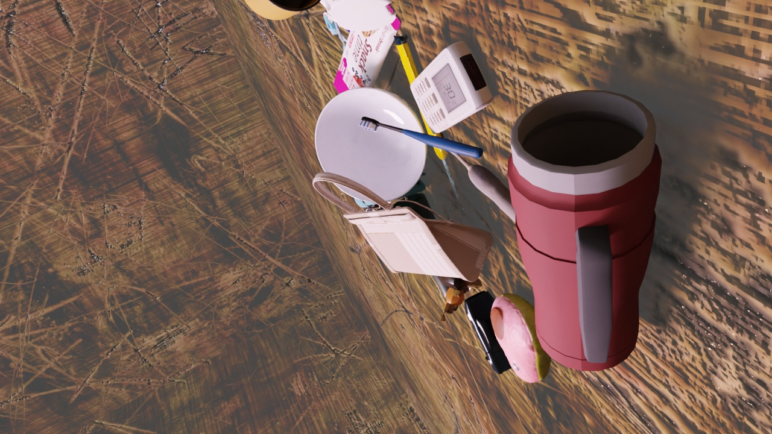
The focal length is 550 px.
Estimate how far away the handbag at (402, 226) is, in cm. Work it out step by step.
Edge pixels: (312, 184), (489, 252)
Actual size ≈ 22.9 cm
Size in the image = sqrt((489 - 312)^2 + (252 - 184)^2) = 190 px
Distance = focal length * actual size / size in the image = 550 * 22.9 / 190 = 66.3 cm
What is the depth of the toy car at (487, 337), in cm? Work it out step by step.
Edge pixels: (479, 291), (498, 374)
Actual size ≈ 11.3 cm
Size in the image = sqrt((498 - 479)^2 + (374 - 291)^2) = 85 px
Distance = focal length * actual size / size in the image = 550 * 11.3 / 85 = 73.1 cm
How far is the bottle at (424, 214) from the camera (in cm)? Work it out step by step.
Edge pixels: (397, 202), (444, 298)
Actual size ≈ 16.0 cm
Size in the image = sqrt((444 - 397)^2 + (298 - 202)^2) = 107 px
Distance = focal length * actual size / size in the image = 550 * 16.0 / 107 = 82.2 cm
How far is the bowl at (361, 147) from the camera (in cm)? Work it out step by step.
Edge pixels: (385, 90), (385, 200)
Actual size ≈ 14.0 cm
Size in the image = 200 - 90 = 110 px
Distance = focal length * actual size / size in the image = 550 * 14.0 / 110 = 70.0 cm
